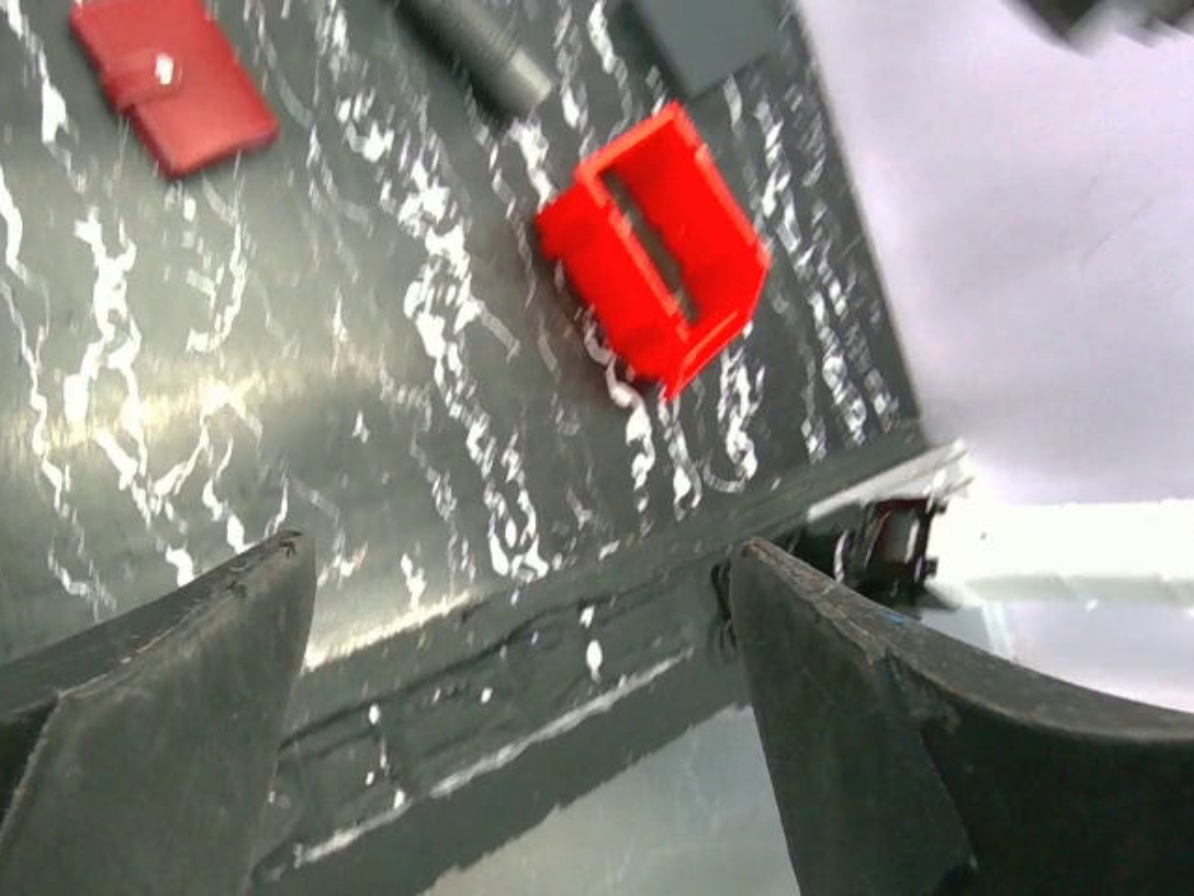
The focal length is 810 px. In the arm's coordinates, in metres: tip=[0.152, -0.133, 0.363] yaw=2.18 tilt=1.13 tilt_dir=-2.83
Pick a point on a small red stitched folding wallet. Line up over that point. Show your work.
Small red stitched folding wallet: at (176, 83)
Where the gripper would land: (183, 576)
Gap right in the picture ≈ -0.028 m
Gap up in the picture ≈ 0.282 m
Picture right, in the arm's axes = (cos(yaw), sin(yaw)) = (cos(2.18), sin(2.18)) = (-0.572, 0.820)
Picture up, in the arm's axes = (-sin(yaw), cos(yaw)) = (-0.820, -0.572)
Move = gap right · picture right + gap up · picture up = -0.028 · (-0.572, 0.820) + 0.282 · (-0.820, -0.572) = (-0.215, -0.184) m
New position = tip + move = (0.152, -0.133) + (-0.215, -0.184) = (-0.063, -0.317) m
Distance to move = √((-0.215)² + (-0.184)²) = 0.283 m
Lined up before moving (within 0.02 m)? 0.283 ≥ 0.02, so no
